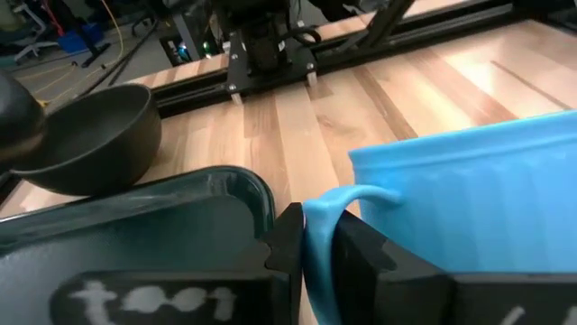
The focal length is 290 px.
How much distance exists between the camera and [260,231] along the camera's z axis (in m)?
0.227

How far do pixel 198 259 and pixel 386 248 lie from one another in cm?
19.6

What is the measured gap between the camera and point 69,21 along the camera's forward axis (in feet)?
11.819

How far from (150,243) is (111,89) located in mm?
208

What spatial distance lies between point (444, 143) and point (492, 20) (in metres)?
0.431

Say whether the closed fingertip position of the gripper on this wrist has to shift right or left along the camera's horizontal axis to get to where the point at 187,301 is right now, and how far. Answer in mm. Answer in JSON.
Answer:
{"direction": "left", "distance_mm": 23}

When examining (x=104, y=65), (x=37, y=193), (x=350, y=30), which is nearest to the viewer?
(x=37, y=193)

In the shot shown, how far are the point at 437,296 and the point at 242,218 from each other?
0.224 meters

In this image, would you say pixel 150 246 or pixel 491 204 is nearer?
pixel 491 204

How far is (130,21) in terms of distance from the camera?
146.93 inches

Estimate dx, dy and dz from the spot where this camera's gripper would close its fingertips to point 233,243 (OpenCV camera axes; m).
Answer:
(-0.056, 0.044, 0.126)

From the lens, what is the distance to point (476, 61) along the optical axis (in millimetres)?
348

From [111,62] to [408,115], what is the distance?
3799 millimetres

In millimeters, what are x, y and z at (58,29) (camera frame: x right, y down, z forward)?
(-3183, -1861, 3959)

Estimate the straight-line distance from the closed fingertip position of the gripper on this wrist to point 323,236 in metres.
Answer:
0.021

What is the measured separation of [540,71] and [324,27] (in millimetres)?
336

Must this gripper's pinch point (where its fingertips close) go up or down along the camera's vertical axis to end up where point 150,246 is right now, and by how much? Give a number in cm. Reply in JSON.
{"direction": "down", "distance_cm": 5.1}

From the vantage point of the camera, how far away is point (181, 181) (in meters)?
0.278

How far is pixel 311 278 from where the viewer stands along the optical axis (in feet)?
0.293

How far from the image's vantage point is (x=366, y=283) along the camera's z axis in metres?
0.064

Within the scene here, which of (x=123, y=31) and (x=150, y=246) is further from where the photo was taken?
(x=123, y=31)

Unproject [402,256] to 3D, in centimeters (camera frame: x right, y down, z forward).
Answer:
(2.5, 2.1, 6.6)

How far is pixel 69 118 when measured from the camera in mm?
342

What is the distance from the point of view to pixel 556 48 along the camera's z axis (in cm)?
33.2

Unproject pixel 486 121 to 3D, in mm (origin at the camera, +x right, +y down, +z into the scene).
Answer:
(185, -41, 273)

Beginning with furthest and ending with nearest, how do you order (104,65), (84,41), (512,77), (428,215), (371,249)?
(84,41) → (104,65) → (512,77) → (428,215) → (371,249)

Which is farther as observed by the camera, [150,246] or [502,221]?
[150,246]
